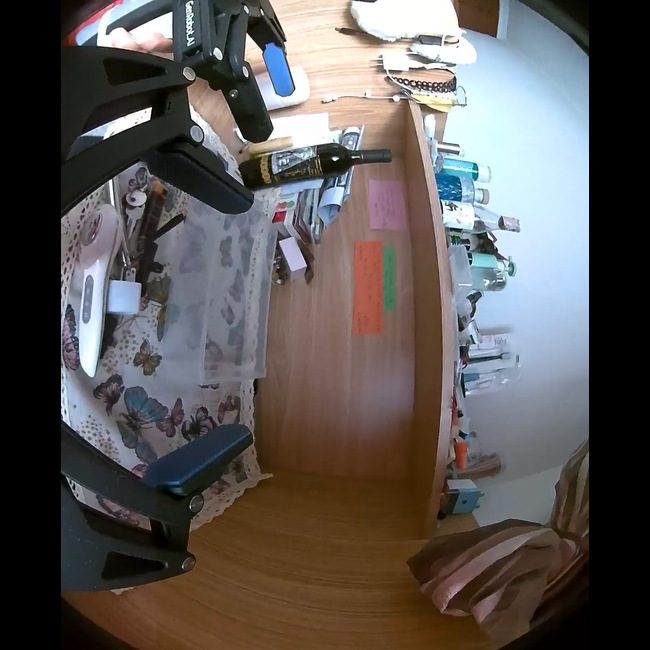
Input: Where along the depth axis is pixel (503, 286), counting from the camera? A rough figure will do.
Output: 36 centimeters
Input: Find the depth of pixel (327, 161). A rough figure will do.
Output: 38 centimeters
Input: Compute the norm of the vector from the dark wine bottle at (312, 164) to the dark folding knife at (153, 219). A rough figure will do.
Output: 29 centimeters
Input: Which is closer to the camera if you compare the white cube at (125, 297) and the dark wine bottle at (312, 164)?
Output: The white cube
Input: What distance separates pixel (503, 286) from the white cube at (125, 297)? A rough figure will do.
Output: 53 centimeters
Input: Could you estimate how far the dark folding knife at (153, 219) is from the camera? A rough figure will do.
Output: 22 centimeters
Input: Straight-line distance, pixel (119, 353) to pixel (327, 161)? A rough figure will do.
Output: 42 centimeters
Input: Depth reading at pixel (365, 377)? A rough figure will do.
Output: 49 centimeters
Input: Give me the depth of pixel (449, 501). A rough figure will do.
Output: 28 centimeters
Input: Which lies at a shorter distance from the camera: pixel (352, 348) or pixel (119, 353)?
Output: Pixel (119, 353)
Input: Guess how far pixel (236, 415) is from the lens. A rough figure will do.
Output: 42 centimeters
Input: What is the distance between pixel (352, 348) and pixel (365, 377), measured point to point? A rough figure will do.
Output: 7 centimeters
